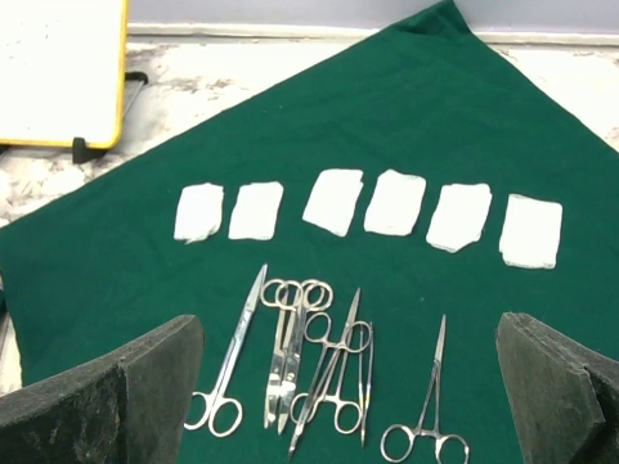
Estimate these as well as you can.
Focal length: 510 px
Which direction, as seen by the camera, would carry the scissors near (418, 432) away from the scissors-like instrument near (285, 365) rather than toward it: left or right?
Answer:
right
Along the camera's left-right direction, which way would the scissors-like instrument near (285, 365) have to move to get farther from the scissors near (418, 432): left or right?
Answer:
left
